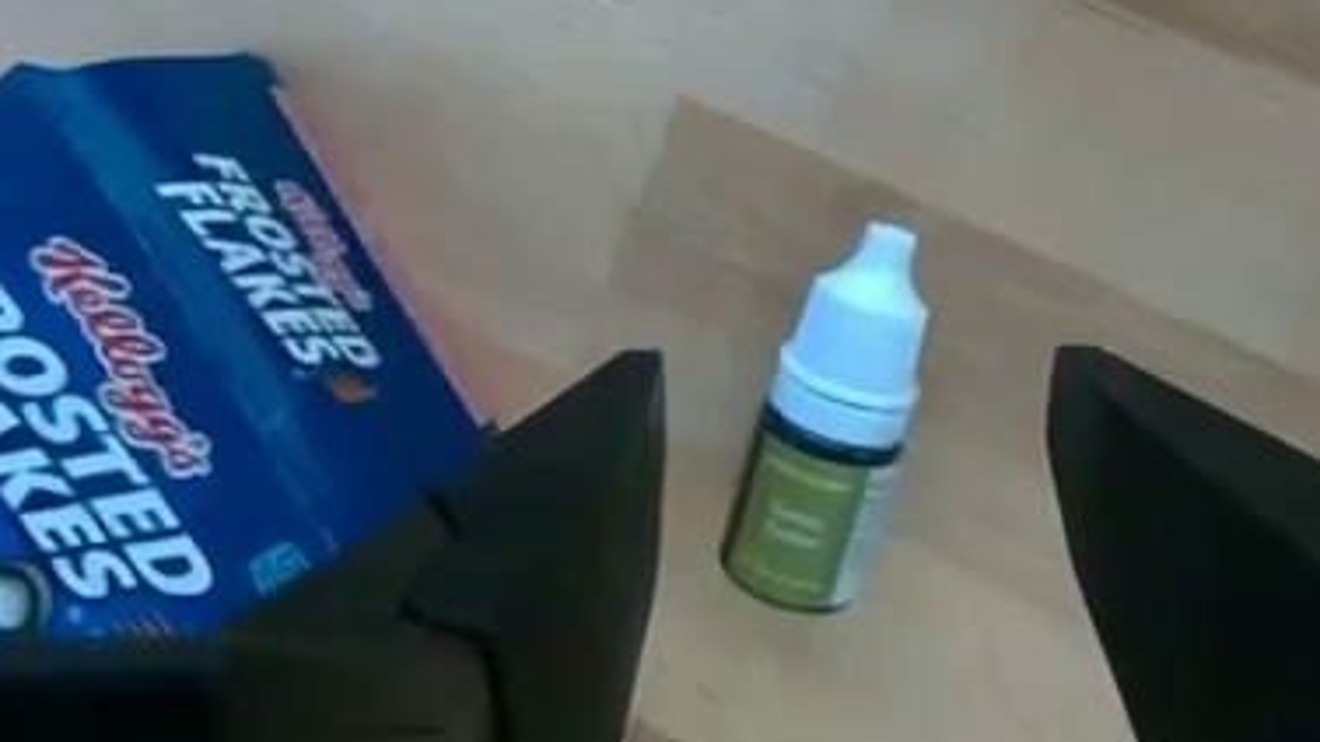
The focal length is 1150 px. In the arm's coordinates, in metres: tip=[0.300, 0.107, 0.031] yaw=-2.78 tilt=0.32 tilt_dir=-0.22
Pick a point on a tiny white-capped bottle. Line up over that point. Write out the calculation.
Tiny white-capped bottle: pixel (807, 523)
Going straight down, the gripper lands at: (931, 321)
Offset right in the image ≈ -0.012 m
Offset up in the image ≈ -0.024 m
Image right, in the arm's axes = (cos(yaw), sin(yaw)) = (cos(-2.78), sin(-2.78)) = (-0.935, -0.354)
Image up, in the arm's axes = (-sin(yaw), cos(yaw)) = (0.354, -0.935)
Move = offset right × image right + offset up × image up = -0.012 × (-0.935, -0.354) + (-0.024) × (0.354, -0.935) = (0.003, 0.027) m
Target = tip + move = (0.300, 0.107) + (0.003, 0.027) = (0.303, 0.134) m
Distance to move = √(0.003² + 0.027²) = 0.027 m
Already lined up (within 0.02 m)? 0.027 ≥ 0.02, so no
